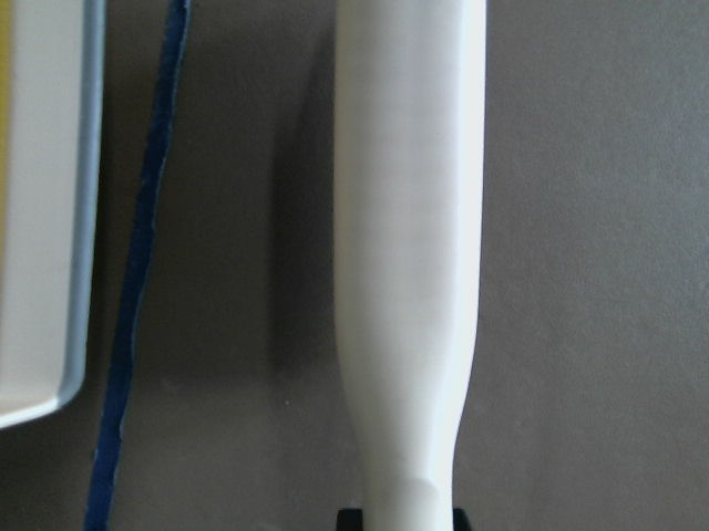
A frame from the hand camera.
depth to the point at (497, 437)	0.21 m
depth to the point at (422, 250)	0.12 m
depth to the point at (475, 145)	0.13 m
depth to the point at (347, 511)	0.13 m
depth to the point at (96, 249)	0.21 m
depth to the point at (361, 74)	0.13 m
